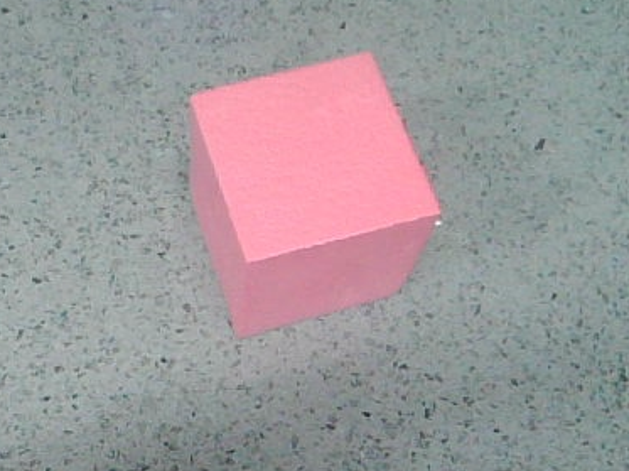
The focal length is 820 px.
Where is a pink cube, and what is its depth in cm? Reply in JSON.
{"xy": [316, 203], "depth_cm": 23.8}
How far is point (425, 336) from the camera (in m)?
0.287
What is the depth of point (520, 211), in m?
0.304
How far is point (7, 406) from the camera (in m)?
0.274
